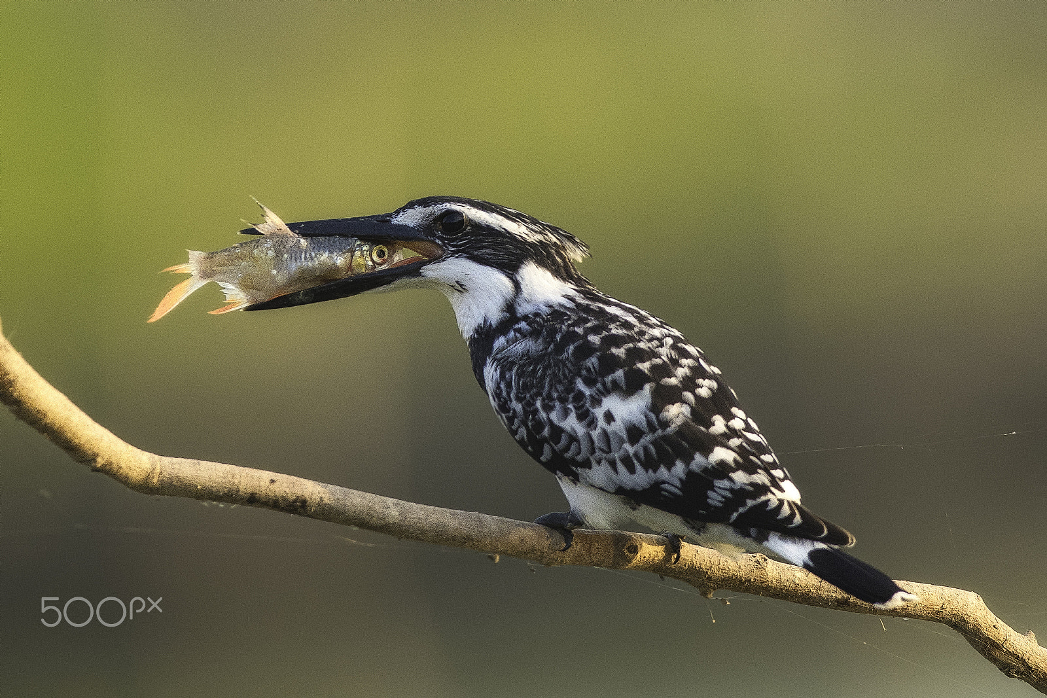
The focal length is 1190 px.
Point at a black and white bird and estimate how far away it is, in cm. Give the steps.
Location: (599, 390)
Edges: (290, 223), (898, 605)
Size in the image = √((898 - 290)² + (605 - 223)²) = 718 px
Real size ≈ 23.6 cm
Depth = focal length × real size / size in the image = 1190 × 23.6 / 718 = 39.1 cm
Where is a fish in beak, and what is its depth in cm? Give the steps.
Location: (303, 261)
Edges: (163, 297), (438, 245)
Size in the image = √((438 - 163)² + (297 - 245)²) = 280 px
Real size ≈ 9.2 cm
Depth = focal length × real size / size in the image = 1190 × 9.2 / 280 = 39.1 cm
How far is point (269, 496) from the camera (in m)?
0.330
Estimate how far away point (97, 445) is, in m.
0.303
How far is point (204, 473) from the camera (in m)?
0.323
